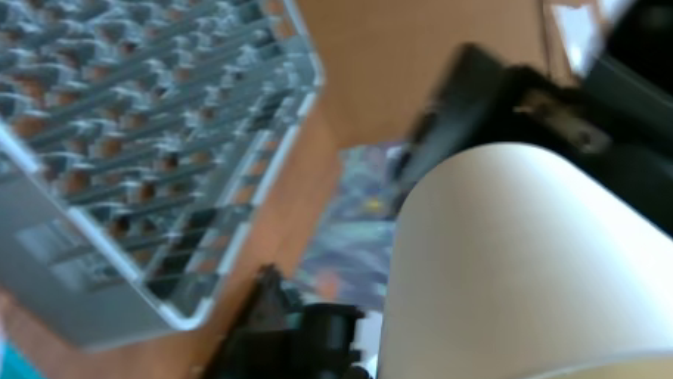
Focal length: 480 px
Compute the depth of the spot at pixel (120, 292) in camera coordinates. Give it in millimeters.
approx. 349 millimeters

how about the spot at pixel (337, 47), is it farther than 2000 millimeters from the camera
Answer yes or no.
no

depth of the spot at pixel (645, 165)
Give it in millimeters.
approx. 167 millimeters

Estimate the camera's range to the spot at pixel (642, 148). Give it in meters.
approx. 0.171 meters

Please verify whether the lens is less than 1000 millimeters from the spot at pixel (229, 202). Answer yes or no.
yes

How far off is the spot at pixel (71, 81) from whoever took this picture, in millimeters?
approx. 442 millimeters

